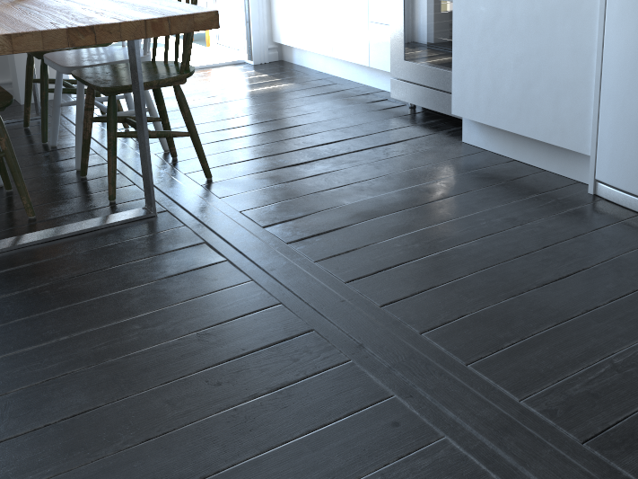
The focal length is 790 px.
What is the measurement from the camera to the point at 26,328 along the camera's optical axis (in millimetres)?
2168

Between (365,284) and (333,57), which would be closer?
(365,284)

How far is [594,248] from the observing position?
96.8 inches

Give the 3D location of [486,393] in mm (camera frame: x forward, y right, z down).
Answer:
(1801, 374, 337)

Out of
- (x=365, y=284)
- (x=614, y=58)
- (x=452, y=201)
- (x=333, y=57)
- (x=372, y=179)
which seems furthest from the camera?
(x=333, y=57)

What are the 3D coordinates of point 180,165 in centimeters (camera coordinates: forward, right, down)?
(339, -59, -32)

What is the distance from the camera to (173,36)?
6707 millimetres

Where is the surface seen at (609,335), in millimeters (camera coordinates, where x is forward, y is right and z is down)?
(1995, 727, 238)

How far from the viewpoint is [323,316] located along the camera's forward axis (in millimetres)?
2145

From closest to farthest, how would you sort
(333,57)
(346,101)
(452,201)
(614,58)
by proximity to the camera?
(614,58)
(452,201)
(346,101)
(333,57)

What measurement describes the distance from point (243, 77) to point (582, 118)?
8.84 ft

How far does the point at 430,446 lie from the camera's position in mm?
1652

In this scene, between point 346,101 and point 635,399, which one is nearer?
point 635,399

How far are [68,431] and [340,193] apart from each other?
150 centimetres

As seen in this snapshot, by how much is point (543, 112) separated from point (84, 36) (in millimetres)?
1698

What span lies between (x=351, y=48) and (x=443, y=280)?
2628 millimetres

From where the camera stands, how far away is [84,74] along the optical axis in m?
3.07

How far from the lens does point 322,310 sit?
2170 millimetres

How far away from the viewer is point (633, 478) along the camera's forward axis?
1.54m

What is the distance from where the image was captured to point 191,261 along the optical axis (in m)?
2.50

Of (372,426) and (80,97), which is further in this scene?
(80,97)

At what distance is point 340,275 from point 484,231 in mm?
558

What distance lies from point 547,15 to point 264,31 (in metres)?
2.87
